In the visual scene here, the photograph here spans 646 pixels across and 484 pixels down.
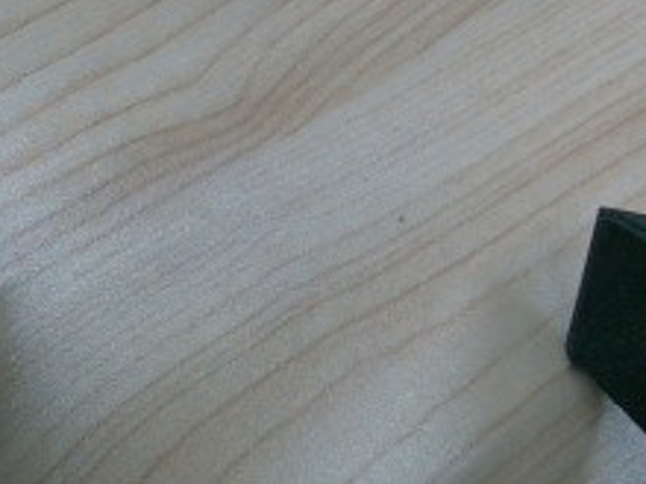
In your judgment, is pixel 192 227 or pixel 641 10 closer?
pixel 192 227

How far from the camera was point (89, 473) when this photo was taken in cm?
8.3

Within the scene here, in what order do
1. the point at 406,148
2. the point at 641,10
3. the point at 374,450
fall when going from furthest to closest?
the point at 641,10 > the point at 406,148 > the point at 374,450

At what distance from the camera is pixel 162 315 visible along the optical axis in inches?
3.69

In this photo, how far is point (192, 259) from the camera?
0.321 ft

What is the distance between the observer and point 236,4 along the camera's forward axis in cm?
11.9

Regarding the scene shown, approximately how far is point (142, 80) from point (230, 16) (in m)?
0.022

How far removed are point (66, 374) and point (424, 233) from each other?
0.060 m

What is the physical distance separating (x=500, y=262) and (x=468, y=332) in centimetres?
1.3

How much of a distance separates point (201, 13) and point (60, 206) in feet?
0.154

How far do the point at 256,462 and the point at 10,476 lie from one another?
3.4cm

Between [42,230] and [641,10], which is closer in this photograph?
[42,230]

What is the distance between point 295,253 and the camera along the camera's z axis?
10.1cm

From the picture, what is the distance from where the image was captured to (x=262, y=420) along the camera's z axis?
0.297 feet

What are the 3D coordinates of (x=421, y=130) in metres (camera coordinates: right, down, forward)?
(0.016, -0.019, 0.114)

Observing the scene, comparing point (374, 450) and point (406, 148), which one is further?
point (406, 148)

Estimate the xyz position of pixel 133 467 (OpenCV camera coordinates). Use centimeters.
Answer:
(-2.6, 3.1, 8.5)

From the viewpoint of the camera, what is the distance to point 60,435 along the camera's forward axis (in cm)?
8.4

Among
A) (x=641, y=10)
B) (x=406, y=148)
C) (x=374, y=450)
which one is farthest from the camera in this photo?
(x=641, y=10)

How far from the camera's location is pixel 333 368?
0.313 feet

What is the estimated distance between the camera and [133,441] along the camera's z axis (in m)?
0.086

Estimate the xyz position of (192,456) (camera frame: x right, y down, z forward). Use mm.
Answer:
(-18, 30, 87)
